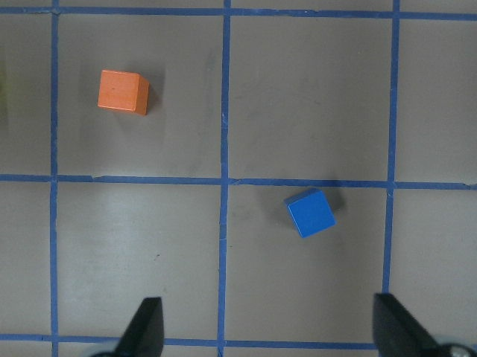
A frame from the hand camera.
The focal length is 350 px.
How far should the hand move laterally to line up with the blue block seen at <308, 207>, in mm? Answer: Right 76 mm.
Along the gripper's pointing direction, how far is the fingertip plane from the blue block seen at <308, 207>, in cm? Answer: 29 cm.
